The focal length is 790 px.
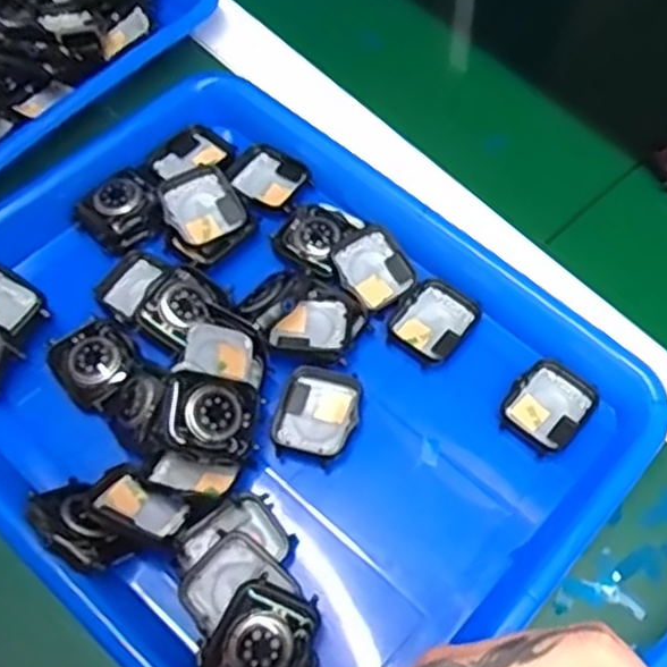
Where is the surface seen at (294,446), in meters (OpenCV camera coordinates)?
(-0.017, 0.053, 0.376)

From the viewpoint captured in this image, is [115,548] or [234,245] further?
[234,245]

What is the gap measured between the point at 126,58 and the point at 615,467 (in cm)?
36.2

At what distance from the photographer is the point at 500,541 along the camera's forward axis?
353 mm

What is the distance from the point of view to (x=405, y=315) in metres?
0.409

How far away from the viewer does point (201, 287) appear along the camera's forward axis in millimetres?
414

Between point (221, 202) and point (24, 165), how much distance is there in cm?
11.6

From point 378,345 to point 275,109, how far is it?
0.162 meters

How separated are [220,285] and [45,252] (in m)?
0.101

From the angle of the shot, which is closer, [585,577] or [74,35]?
[585,577]

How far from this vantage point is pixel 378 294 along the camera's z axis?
41.7 cm

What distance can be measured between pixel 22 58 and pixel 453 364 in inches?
12.26

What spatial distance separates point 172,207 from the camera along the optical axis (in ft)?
1.420

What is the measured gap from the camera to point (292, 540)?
1.177 ft

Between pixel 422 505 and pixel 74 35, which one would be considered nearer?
pixel 422 505

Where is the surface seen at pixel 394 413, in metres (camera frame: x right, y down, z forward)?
(0.031, 0.039, 0.385)

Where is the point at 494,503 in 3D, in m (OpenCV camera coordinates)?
(0.076, 0.080, 0.363)

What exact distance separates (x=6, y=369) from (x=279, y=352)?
0.434 ft

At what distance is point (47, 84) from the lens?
0.502 meters

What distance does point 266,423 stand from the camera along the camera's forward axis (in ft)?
1.258

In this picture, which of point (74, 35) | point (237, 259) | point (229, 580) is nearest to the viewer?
point (229, 580)

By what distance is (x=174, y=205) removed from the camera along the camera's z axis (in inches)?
17.06

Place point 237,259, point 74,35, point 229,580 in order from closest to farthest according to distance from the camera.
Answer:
1. point 229,580
2. point 237,259
3. point 74,35
